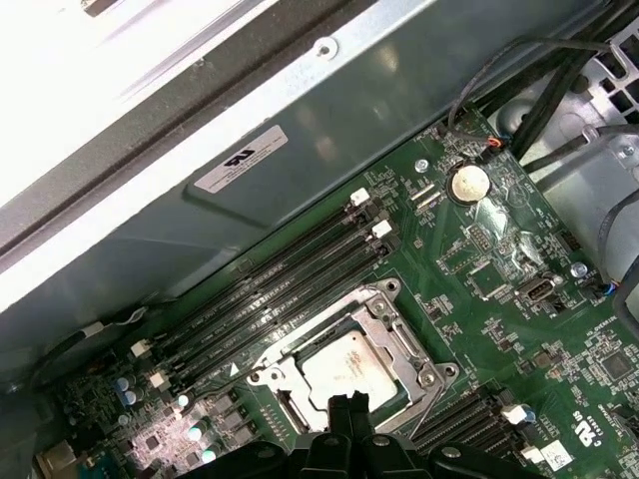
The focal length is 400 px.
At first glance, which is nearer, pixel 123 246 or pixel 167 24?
pixel 123 246

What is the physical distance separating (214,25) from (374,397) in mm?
257

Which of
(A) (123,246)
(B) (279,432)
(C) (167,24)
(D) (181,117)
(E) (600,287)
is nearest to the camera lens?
(D) (181,117)

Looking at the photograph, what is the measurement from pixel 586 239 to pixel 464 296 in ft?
0.260

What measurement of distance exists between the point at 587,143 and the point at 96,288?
0.859 feet

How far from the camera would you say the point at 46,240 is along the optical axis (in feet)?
0.273

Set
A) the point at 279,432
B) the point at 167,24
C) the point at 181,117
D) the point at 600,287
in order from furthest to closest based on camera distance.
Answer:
the point at 167,24 → the point at 279,432 → the point at 600,287 → the point at 181,117

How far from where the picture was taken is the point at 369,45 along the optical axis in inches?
3.08

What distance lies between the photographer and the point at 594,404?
0.678 ft

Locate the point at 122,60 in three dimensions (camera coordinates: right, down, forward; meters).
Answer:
(-0.137, -0.129, 0.273)

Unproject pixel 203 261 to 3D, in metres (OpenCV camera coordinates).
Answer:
(-0.060, 0.009, 0.206)

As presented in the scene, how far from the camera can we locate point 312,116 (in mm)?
120

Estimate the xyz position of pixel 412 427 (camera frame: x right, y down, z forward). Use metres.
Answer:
(0.052, 0.099, 0.214)

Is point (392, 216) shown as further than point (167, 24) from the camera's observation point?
No

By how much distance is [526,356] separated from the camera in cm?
21.1

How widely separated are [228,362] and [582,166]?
0.768 ft

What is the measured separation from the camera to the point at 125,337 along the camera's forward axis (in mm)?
237

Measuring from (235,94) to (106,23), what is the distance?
0.266m

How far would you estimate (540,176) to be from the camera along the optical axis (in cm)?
22.8

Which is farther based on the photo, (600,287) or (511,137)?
(511,137)

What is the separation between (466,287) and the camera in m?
0.216

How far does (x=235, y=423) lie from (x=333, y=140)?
0.164 meters

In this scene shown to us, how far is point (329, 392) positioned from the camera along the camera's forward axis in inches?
8.44
